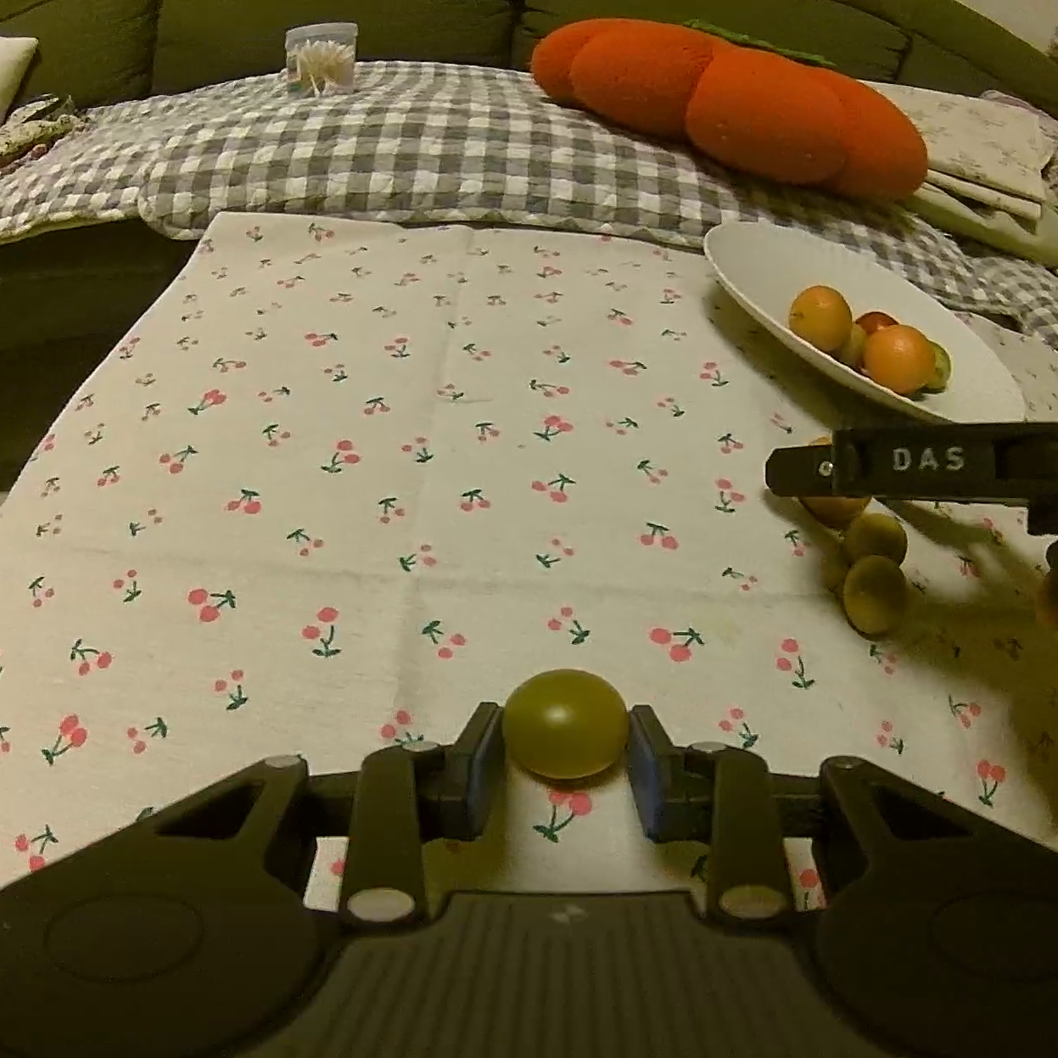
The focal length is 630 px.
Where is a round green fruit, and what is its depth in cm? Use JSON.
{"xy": [564, 722], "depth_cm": 14.5}
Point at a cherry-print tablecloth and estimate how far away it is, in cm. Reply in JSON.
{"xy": [372, 476], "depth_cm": 22.7}
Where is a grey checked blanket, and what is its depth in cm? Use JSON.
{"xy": [422, 162], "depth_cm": 35.9}
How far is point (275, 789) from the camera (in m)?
0.084
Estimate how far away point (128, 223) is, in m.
0.339
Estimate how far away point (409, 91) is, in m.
0.441
